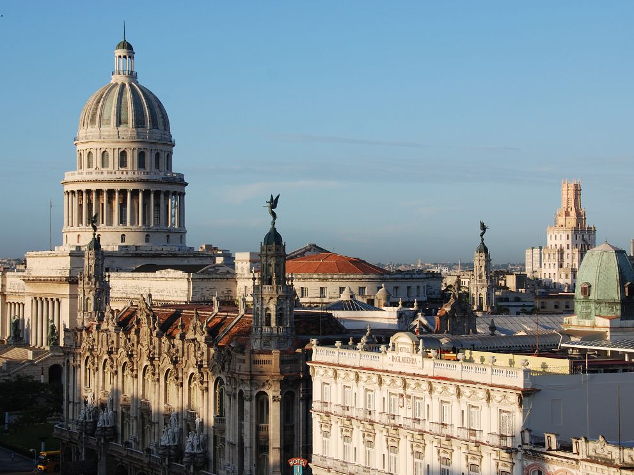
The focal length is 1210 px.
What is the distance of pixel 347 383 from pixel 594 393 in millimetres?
18912

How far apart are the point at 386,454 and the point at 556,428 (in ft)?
44.8

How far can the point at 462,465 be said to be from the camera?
222 feet

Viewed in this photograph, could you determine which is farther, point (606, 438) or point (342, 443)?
point (342, 443)

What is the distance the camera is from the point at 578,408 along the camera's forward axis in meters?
65.4

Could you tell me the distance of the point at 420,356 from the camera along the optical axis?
2838 inches

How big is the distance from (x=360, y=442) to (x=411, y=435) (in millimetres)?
6434

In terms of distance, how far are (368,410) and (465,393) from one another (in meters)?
10.8

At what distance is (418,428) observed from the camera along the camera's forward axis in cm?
7132

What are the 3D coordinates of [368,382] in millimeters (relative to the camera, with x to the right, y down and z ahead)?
(3251, 9223, 76972)

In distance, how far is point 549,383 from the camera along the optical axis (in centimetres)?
6426

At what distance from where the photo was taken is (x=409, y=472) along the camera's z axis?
237 feet

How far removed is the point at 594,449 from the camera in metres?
58.2

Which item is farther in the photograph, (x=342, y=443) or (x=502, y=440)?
(x=342, y=443)

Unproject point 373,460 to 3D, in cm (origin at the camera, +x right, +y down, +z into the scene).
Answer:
(356, 1395, 7571)

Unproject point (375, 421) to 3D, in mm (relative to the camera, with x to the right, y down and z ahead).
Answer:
(3632, 11492, 75595)

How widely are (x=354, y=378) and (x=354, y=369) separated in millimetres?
659

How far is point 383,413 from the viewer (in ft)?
246

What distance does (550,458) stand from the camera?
60.6 meters

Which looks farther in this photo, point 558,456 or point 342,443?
point 342,443

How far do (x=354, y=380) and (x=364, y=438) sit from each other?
393 centimetres
